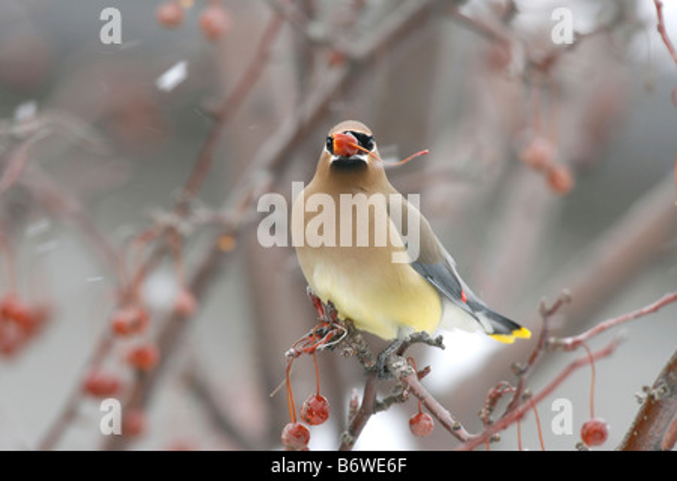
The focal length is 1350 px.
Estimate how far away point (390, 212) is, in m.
0.558
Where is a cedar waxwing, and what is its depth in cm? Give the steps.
Location: (373, 259)
Edge pixels: (316, 172), (500, 340)
Size in the image = √((500 - 316)² + (340 - 172)²) = 249 px
Physical size ≈ 10.8 cm
Distance = focal length · physical size / size in the image = 1350 · 10.8 / 249 = 58.6 cm
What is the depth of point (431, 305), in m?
0.602
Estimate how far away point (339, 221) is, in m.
0.565
